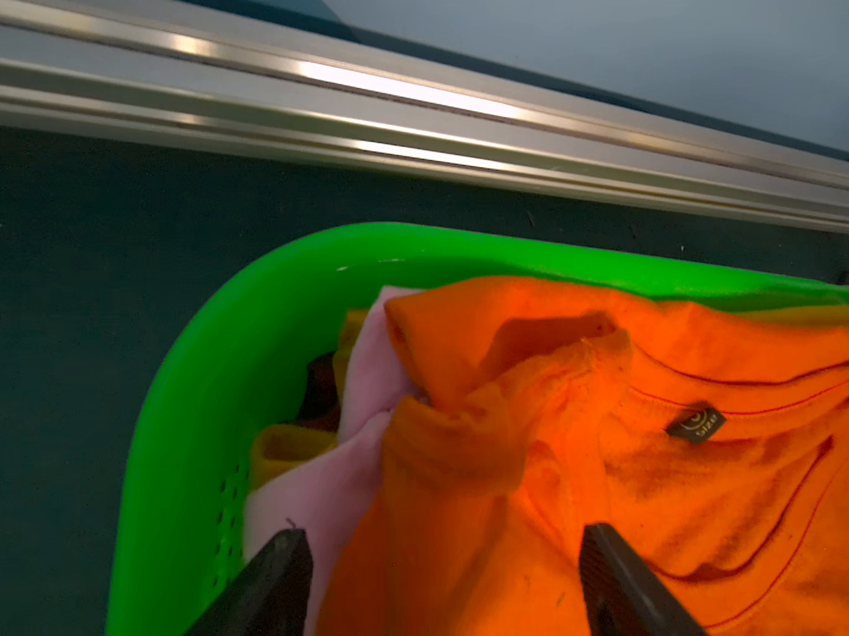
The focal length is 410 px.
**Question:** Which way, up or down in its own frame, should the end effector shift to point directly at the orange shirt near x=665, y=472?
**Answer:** Down.

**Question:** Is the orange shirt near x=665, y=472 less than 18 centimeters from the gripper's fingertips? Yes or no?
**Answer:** Yes.

